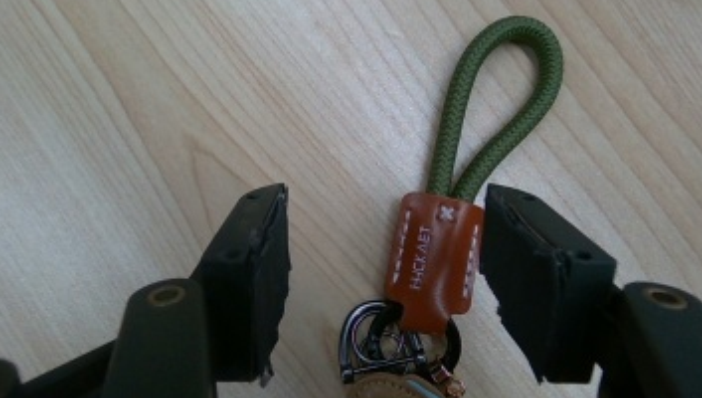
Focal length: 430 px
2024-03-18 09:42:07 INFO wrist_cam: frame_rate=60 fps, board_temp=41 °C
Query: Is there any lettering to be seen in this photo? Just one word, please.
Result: Yes
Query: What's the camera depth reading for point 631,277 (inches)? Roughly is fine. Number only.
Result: 5
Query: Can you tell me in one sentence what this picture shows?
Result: A black two-jawed gripper is open over a light wood-grain surface, with a keychain made of a green cord loop, a brown leather-like tab and dark metal rings lying between its jaws.
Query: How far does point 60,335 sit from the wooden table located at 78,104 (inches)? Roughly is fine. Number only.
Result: 3
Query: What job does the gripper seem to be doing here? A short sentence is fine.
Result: It seems to be getting ready to pick up the keychain.
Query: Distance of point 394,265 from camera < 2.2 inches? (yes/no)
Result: No.
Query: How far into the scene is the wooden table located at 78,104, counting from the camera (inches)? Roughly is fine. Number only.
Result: 5
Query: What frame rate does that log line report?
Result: 60 fps
